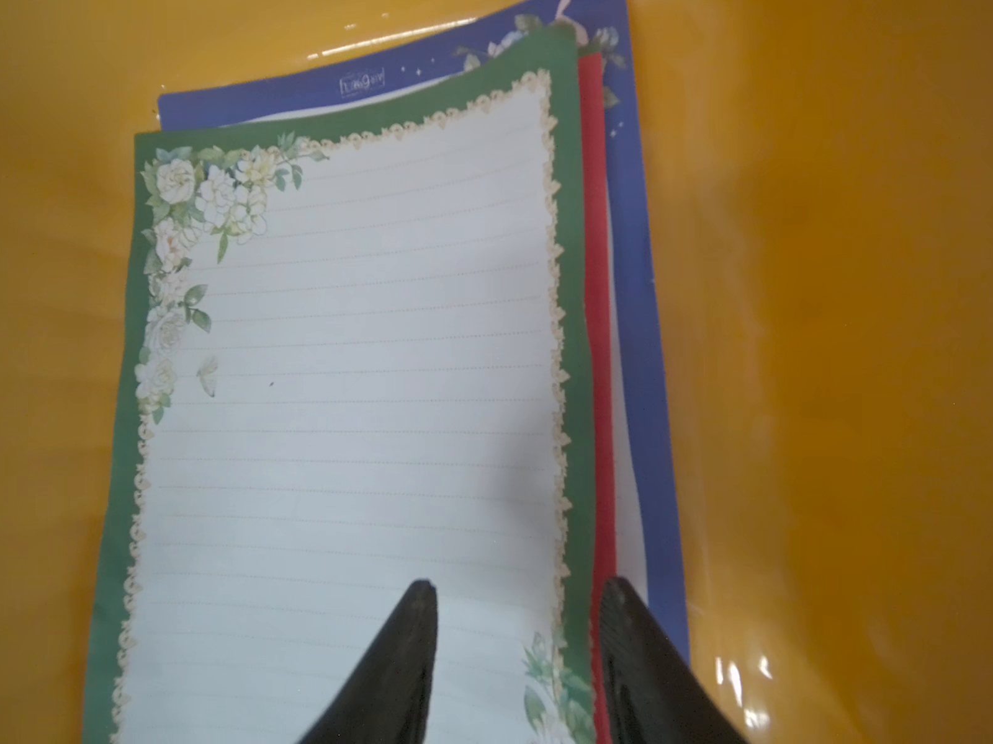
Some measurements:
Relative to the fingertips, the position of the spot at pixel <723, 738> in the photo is lower.
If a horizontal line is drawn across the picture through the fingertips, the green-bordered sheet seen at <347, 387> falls above it.
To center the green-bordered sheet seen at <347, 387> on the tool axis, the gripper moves 0.05m to the left and 0.02m up.
